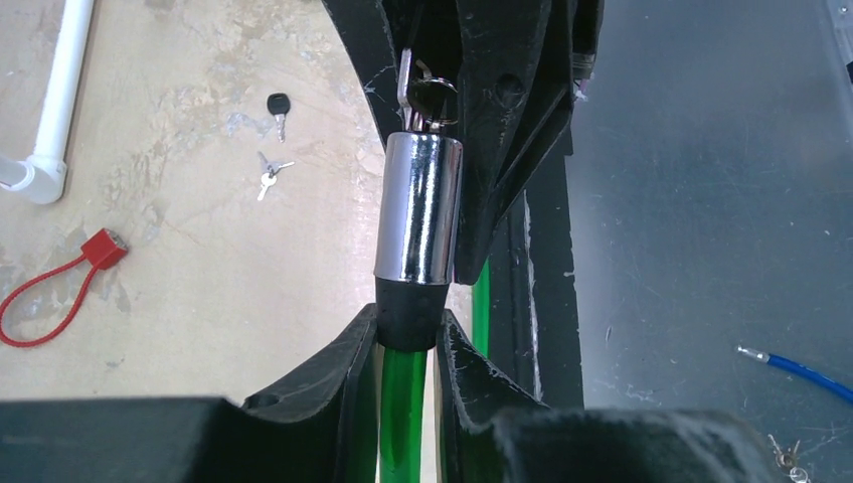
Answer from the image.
Is it untrue that the key near (277,101) is not right of the cylinder near (418,213)?
no
If the cylinder near (418,213) slid steadily leftward across the picture while the key near (277,101) stayed put, would their side-to-side gap shrink at first?
yes
